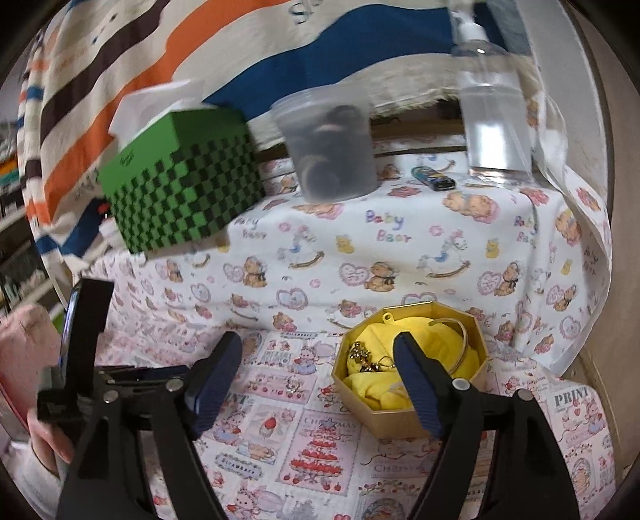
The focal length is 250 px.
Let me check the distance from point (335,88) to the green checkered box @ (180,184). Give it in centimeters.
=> 16cm.
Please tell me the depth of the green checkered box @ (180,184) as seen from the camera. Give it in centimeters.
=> 19cm.
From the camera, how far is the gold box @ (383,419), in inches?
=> 5in.
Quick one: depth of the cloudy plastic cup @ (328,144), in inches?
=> 7in.
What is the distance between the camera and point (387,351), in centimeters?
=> 20cm.
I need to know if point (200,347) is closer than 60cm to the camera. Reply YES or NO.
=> YES.
